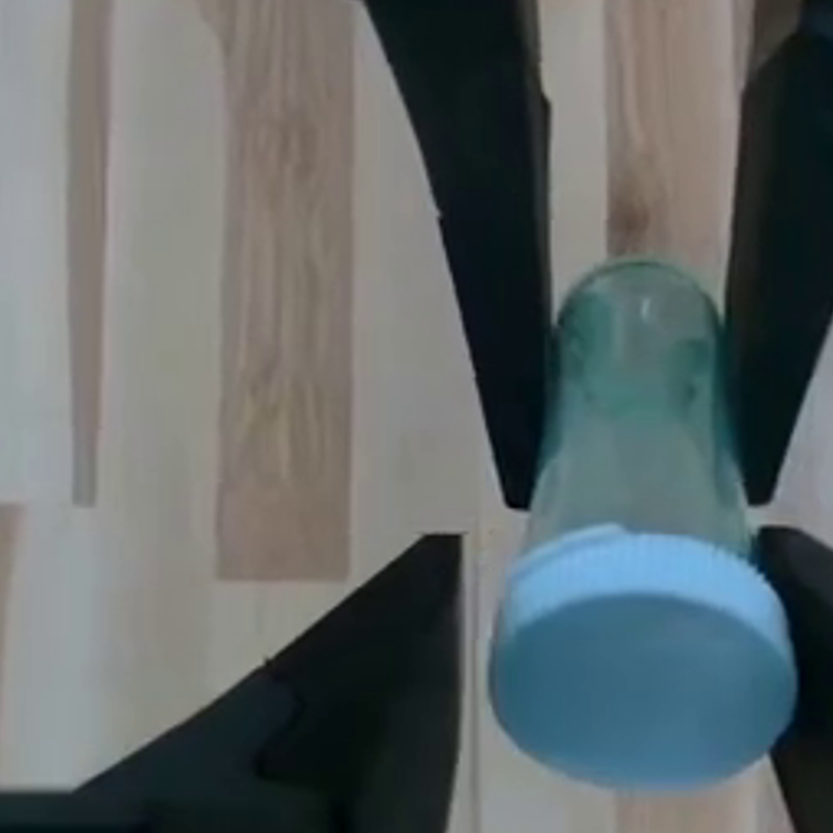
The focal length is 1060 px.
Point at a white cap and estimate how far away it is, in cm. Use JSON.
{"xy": [641, 641], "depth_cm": 8.3}
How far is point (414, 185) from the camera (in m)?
0.365
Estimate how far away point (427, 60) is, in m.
0.106
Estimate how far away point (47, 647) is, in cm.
36.3
